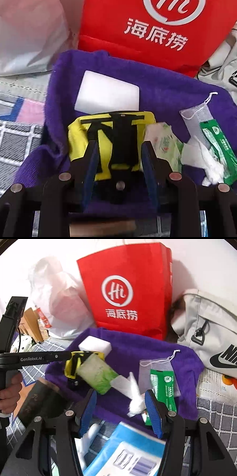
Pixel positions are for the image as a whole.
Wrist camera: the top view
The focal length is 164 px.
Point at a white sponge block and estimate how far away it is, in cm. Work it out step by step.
Position in the image: (106, 92)
Endpoints: (79, 89), (139, 106)
Size in pixels = sqrt((139 - 79)^2 + (106 - 89)^2) = 62 px
Physical size: about 8.0 cm
Distance = focal length * physical size / size in pixels = 164 * 8.0 / 62 = 21.2 cm
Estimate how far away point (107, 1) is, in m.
0.186
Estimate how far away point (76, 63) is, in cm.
22.7
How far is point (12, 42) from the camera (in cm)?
15.6
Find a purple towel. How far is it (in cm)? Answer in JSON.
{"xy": [175, 90], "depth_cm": 28.6}
